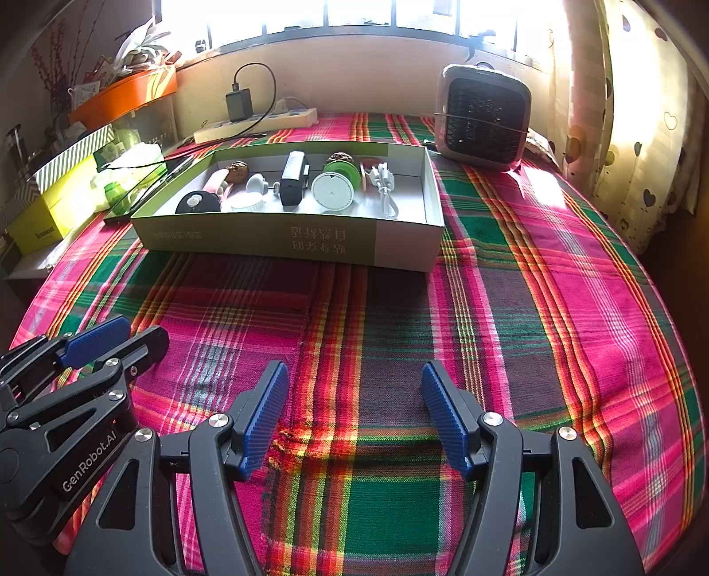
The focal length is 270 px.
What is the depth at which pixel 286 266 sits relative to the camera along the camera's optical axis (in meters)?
0.17

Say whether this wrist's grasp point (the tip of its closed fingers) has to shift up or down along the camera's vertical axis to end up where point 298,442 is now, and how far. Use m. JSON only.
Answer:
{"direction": "down", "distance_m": 0.025}

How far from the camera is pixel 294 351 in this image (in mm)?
133

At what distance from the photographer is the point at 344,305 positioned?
0.15 metres

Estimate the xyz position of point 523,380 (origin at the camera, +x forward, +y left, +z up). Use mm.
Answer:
(117, -89, -43)

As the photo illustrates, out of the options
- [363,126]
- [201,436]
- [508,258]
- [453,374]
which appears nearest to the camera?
[201,436]

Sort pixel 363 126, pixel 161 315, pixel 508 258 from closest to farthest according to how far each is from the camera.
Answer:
pixel 161 315 → pixel 508 258 → pixel 363 126

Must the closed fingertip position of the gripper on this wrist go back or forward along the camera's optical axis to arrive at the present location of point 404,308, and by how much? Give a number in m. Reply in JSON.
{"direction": "forward", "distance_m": 0.021}

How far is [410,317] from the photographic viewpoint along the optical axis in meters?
0.14

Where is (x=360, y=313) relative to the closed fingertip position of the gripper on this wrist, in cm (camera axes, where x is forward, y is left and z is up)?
(1.9, -0.3, 2.7)

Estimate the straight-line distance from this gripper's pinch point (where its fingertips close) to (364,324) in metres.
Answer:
0.03

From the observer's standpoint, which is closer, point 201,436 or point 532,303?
point 201,436

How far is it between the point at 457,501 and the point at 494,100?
1.166ft

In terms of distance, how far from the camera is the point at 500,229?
0.662 feet

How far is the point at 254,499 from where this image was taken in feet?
0.28

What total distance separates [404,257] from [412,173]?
14.2 cm

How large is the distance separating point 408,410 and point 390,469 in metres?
0.03

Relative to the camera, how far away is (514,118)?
0.730 ft

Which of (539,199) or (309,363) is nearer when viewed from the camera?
(309,363)

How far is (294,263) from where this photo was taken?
6.87 inches

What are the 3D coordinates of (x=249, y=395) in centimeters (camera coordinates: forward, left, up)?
(8.5, 3.5, -3.4)

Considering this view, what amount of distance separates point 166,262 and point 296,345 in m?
0.14

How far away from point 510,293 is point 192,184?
1.005 feet

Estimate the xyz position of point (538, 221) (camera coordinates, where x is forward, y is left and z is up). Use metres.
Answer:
(0.215, -0.182, 0.074)

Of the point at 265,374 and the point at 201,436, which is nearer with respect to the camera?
the point at 201,436

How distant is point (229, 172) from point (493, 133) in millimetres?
295

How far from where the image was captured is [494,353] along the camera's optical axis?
0.422ft
